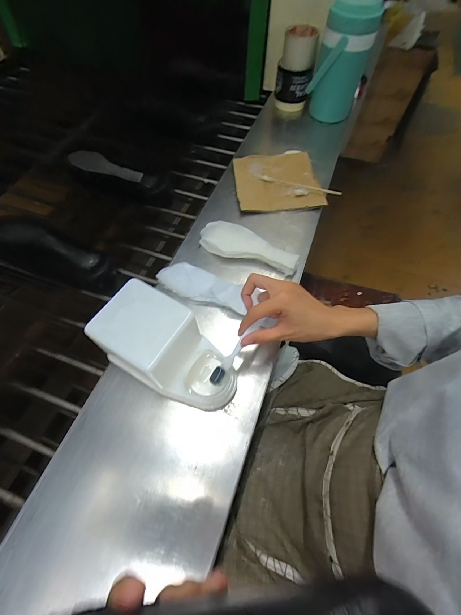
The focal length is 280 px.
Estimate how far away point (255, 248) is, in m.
0.495
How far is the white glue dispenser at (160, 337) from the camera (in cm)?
38.6
